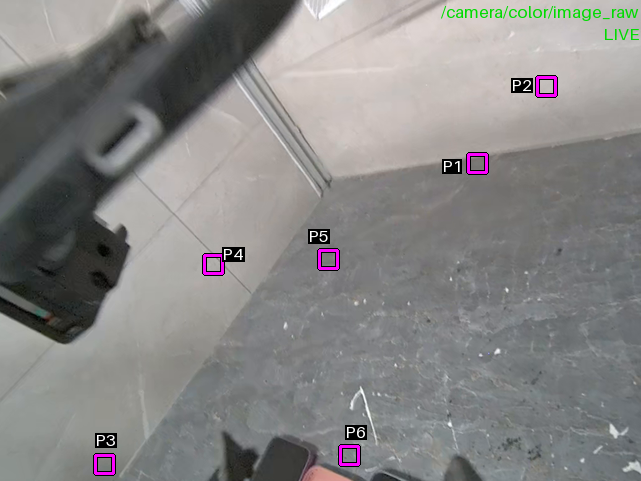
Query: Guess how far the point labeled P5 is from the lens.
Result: approx. 690 mm
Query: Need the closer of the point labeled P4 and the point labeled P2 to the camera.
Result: the point labeled P2
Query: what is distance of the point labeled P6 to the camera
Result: approx. 416 mm
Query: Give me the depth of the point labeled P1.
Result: approx. 610 mm
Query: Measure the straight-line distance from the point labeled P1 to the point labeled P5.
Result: approx. 274 mm
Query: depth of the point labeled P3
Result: approx. 706 mm
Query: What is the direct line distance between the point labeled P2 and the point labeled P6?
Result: approx. 476 mm
